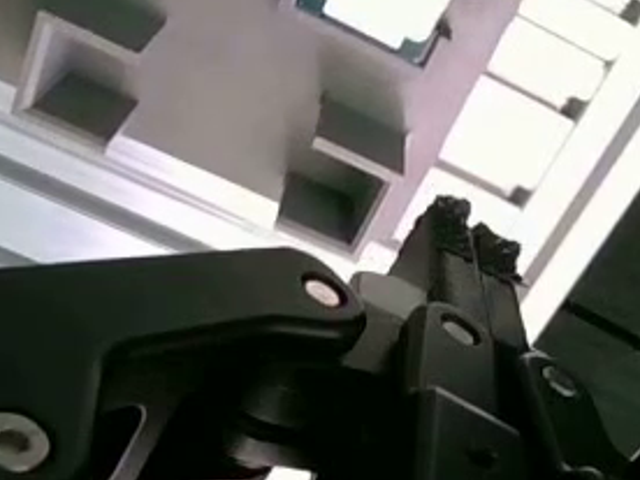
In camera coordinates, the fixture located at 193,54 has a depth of 34 cm.
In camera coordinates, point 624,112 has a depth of 34 cm.
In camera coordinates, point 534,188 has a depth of 36 cm.
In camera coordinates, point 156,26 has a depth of 33 cm.
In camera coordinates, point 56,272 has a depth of 10 cm.
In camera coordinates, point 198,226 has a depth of 38 cm.
